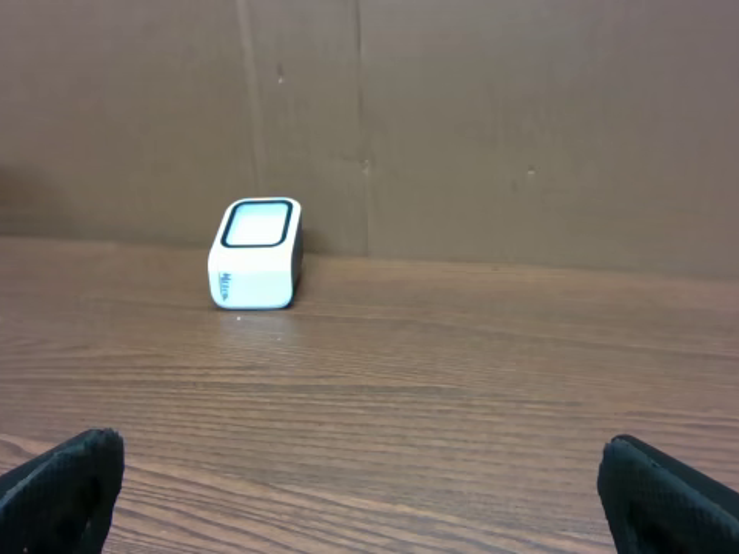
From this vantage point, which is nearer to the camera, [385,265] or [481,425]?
[481,425]

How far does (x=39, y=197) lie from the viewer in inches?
30.04

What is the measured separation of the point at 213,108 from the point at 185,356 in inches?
13.07

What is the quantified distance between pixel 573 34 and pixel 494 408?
14.91 inches

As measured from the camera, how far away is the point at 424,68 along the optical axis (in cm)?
54.6

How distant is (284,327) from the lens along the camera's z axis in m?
0.502

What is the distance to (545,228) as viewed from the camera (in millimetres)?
589

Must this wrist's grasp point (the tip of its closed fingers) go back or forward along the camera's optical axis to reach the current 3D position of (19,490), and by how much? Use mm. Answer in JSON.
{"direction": "back", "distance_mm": 26}

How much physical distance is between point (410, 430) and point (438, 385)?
2.31 inches

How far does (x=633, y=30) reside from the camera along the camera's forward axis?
48.4cm

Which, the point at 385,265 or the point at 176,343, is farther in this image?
the point at 385,265

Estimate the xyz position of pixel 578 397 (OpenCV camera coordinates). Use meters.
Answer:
(0.161, 0.094, 0.387)

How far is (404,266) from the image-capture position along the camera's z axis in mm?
626

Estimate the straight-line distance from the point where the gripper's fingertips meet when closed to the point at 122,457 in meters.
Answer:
0.047

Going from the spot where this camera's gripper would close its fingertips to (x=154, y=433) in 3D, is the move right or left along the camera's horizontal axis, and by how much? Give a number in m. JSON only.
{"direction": "left", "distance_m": 0.159}

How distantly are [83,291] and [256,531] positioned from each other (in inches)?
17.06

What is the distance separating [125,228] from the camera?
29.29 inches

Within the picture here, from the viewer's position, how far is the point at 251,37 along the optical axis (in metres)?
0.577

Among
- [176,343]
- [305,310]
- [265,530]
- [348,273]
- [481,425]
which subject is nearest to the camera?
[265,530]

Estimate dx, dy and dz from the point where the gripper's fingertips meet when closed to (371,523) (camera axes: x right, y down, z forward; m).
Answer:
(0.003, 0.111, 0.198)

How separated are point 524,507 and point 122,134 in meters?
0.664

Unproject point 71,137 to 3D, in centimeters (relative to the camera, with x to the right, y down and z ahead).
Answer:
(-42.4, -19.8, 70.0)

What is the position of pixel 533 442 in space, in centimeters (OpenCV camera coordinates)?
(11.4, 11.5, 34.7)

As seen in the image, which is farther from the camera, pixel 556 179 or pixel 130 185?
pixel 130 185

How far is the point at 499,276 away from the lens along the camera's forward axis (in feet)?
1.940

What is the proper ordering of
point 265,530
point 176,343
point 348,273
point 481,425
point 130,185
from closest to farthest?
point 265,530, point 481,425, point 176,343, point 348,273, point 130,185

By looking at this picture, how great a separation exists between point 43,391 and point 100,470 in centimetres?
40.6
